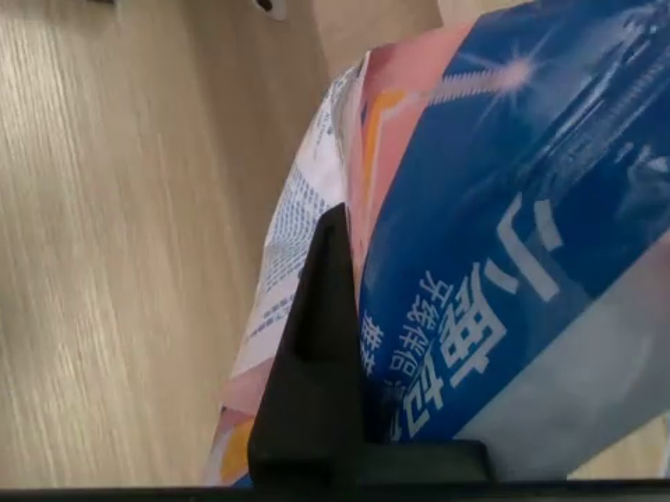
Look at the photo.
What distance separates pixel 45,346 from pixel 108,342? (in millimetres)
Answer:
It comes to 43mm.
State how much farther from the camera pixel 94,221 is than pixel 3,251. (in millimetres)
Answer:
Looks like 47mm.
At what distance from the camera does pixel 45,346 appear? (in millimetres)
Answer:
It's 321mm away.
Estimate depth: pixel 63,155. (in millimetres)
Answer:
354mm from the camera.
How far is pixel 69,353 from where the picture was taken? (in millimetres)
Answer:
It's about 331mm away.
How far are pixel 3,251 and pixel 94,221 from each other? (in millimetres)
Answer:
The distance is about 66mm.
Please report the distance between the lens and pixel 108,342. (in millimetres)
Answer:
Somewhere near 352mm.
